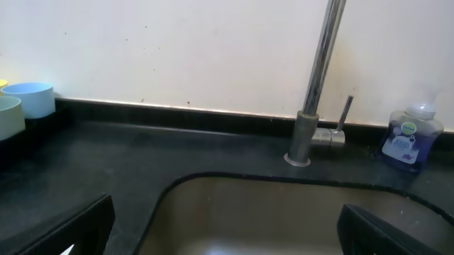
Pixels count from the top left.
[INFO] L/R offset to the faucet: 13.9 centimetres to the right.
[INFO] range to the soap bottle from gripper tips: 44.7 centimetres.
[INFO] camera range to the faucet: 40.1 centimetres.
